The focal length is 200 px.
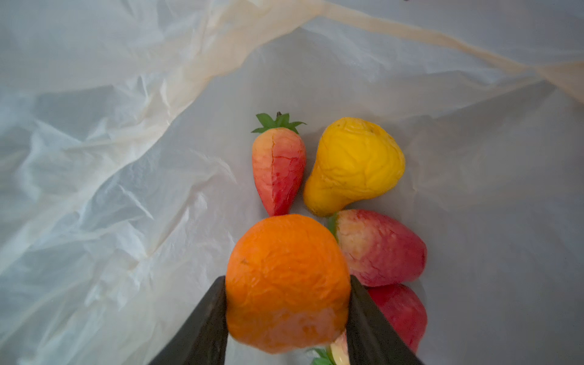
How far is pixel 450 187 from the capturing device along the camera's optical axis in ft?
0.554

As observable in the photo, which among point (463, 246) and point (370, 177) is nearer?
point (370, 177)

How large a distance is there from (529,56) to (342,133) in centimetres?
18.4

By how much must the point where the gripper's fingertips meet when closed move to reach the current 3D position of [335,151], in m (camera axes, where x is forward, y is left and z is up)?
(0.047, -0.034, 0.065)

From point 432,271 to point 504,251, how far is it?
51 mm

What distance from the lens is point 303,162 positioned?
166 mm

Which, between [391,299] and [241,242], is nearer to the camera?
[241,242]

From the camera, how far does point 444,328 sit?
0.151 meters

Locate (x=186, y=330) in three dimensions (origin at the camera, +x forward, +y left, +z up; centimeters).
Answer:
(6.4, 3.1, -4.6)

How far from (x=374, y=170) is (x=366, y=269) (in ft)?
0.203

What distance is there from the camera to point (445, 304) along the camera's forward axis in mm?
154

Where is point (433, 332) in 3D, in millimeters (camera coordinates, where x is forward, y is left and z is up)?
(152, -109, -111)

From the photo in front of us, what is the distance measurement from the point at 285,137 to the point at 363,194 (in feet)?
0.233

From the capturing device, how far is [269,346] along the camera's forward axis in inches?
3.17

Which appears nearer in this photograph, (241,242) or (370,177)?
(241,242)

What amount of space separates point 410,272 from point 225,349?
0.412 feet

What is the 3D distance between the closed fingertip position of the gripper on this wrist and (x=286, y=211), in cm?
7.4

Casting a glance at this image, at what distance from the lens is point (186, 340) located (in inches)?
2.39

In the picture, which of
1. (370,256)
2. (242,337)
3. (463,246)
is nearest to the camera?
(242,337)

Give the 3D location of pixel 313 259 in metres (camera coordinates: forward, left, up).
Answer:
(0.082, -0.011, -0.032)

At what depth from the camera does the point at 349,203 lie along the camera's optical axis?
0.162m

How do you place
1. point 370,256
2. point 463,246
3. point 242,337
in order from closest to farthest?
point 242,337 → point 370,256 → point 463,246

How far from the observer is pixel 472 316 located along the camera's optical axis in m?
0.149

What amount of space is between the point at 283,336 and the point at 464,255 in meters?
0.159

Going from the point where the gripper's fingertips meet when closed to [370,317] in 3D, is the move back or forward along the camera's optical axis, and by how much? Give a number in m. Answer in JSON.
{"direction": "back", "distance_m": 0.027}

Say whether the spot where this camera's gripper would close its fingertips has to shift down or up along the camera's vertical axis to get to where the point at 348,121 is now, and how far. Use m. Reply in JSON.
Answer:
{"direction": "up", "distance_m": 0.087}

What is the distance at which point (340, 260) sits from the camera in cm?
8.7
